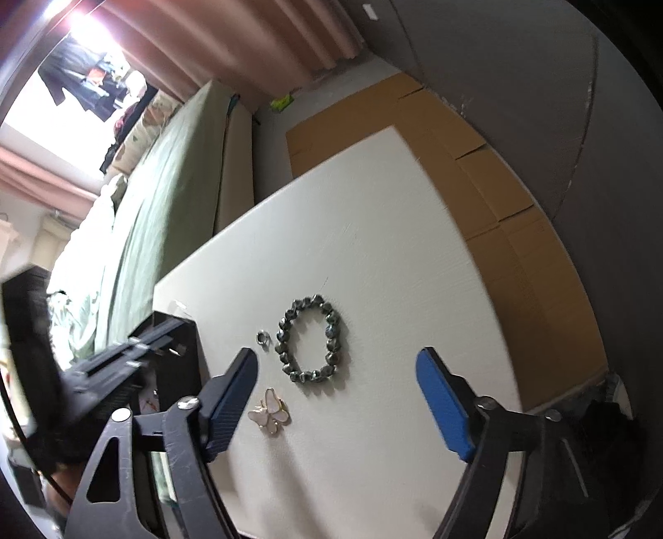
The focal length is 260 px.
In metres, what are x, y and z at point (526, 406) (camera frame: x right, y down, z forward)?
(0.418, 0.264, 0.396)

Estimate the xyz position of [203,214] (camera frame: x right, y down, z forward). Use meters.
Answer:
(-0.347, -0.186, 0.593)

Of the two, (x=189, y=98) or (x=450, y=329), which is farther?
(x=189, y=98)

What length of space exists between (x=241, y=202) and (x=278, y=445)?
0.78m

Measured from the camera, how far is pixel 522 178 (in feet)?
1.68

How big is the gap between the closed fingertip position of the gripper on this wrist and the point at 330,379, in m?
0.06

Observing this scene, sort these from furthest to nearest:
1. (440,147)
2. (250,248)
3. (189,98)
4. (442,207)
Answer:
(189,98) → (440,147) → (250,248) → (442,207)

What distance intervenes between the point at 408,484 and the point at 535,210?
0.68 meters

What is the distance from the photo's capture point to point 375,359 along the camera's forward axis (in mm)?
163

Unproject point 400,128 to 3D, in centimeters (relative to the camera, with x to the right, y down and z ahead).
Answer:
(23.8, -56.7, 77.8)

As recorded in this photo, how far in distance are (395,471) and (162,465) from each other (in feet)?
1.19

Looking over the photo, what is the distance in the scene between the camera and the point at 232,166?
819 mm

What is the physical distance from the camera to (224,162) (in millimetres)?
780

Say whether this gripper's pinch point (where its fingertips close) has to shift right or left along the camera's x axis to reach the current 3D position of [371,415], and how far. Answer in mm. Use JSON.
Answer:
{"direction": "right", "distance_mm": 23}

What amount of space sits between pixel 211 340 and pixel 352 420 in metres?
0.18

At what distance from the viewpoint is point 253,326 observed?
22.8 cm

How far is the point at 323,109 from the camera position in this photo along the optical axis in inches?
40.91

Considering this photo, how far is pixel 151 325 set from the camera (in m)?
0.25

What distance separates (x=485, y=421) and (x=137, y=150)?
2.09 m

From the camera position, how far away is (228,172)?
2.545 ft

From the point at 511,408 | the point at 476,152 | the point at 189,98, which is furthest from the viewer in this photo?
the point at 189,98

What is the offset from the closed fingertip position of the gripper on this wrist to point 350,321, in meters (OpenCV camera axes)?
(0.010, -0.011, 0.051)

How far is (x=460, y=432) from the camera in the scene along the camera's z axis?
0.209ft

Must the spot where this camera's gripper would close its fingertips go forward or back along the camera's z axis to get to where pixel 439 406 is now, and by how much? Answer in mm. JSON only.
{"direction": "back", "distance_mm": 46}

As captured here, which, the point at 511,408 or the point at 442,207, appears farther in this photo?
the point at 442,207

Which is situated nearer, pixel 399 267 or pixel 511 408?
pixel 511 408

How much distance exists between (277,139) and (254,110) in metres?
0.41
